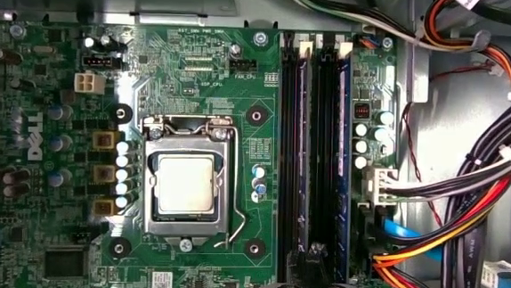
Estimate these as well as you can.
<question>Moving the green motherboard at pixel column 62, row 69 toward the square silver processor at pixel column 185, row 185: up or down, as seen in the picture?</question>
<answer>Down</answer>
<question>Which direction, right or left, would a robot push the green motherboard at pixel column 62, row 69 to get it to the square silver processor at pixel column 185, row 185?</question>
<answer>Right</answer>
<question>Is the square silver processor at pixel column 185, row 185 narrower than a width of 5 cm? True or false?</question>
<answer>True</answer>
